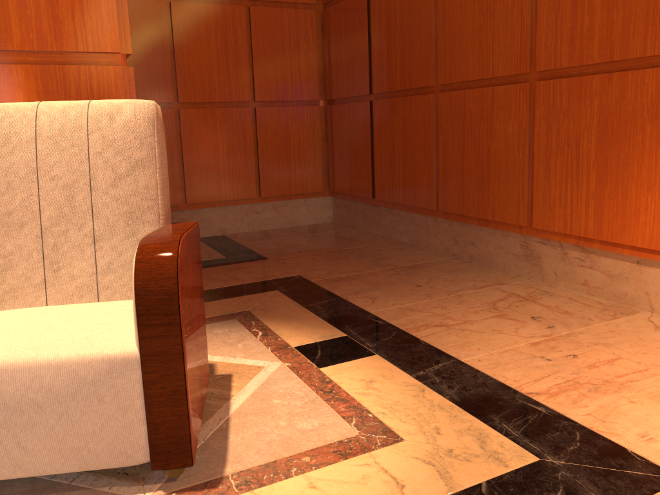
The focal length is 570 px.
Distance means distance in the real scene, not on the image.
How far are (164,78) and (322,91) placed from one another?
4.47 feet

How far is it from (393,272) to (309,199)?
1.91m

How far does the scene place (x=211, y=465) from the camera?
1.49 m

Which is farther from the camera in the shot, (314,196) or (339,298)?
(314,196)

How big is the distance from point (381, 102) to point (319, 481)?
3217mm

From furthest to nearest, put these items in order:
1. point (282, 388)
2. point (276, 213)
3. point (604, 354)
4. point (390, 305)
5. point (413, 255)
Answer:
point (276, 213), point (413, 255), point (390, 305), point (604, 354), point (282, 388)

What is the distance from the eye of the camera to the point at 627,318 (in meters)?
2.45

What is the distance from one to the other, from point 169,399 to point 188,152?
3393mm

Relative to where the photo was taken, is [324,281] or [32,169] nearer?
[32,169]

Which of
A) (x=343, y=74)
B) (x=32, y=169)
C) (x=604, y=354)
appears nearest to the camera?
(x=32, y=169)

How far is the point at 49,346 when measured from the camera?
1.36 meters

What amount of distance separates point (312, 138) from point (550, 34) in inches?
100

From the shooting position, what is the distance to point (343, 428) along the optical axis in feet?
5.38

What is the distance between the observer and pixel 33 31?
2.07 metres

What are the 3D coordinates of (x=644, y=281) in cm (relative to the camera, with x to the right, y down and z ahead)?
(139, 25, 253)

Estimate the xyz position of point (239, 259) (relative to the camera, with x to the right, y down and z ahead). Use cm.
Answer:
(-61, 24, 386)

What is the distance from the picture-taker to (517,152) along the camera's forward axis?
3.05 m

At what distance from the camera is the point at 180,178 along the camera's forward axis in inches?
179

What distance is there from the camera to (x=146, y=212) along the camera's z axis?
1.72 meters

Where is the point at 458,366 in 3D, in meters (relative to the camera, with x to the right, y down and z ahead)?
(0.46, 0.50, 2.03)

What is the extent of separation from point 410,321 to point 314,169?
9.00 feet

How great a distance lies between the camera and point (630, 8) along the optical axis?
7.85 feet

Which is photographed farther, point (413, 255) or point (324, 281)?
point (413, 255)
